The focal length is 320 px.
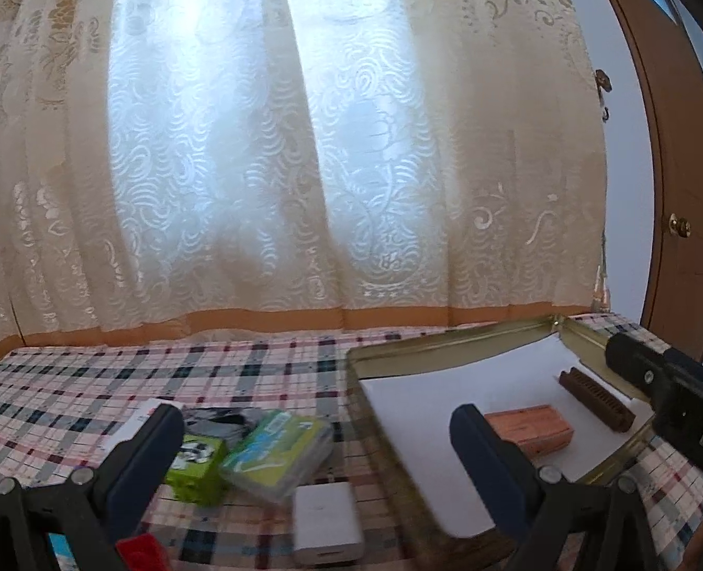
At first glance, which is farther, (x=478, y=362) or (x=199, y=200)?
(x=199, y=200)

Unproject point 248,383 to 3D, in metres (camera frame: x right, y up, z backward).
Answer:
(-0.106, -0.101, -0.308)

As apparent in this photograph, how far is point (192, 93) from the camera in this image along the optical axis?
1.096 ft

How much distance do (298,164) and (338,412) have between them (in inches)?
10.26

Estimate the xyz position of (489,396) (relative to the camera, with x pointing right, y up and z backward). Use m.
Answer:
(0.130, -0.099, -0.265)

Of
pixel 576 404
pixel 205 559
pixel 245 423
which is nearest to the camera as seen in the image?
pixel 205 559

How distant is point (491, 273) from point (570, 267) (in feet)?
0.53

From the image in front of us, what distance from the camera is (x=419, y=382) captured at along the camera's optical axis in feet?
0.94

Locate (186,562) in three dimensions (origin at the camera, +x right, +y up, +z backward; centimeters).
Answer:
(-9.0, -15.7, -11.2)

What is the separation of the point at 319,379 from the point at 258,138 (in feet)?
0.91

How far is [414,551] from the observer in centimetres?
12.7

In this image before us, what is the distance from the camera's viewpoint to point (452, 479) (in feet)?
0.58

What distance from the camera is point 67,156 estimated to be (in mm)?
277

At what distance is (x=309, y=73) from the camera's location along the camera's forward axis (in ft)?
1.05

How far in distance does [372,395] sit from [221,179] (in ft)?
1.02

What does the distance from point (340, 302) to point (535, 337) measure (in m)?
0.26

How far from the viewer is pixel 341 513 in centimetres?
14.4

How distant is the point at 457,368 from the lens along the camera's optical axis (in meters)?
0.31

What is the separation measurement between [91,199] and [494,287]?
563 millimetres

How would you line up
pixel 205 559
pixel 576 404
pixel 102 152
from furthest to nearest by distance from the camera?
pixel 102 152 → pixel 576 404 → pixel 205 559

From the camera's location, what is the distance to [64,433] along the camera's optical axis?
0.624 ft

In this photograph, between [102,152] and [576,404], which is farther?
[102,152]

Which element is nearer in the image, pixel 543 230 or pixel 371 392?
pixel 371 392
